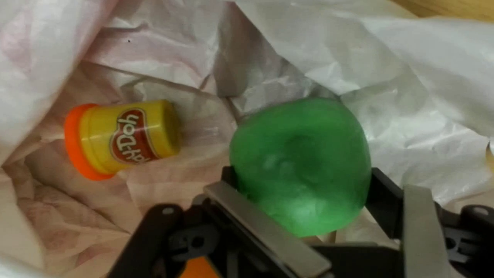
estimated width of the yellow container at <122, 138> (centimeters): 4.1
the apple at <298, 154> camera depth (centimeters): 13.2
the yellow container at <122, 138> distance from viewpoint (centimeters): 17.0
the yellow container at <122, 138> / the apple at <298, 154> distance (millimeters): 106
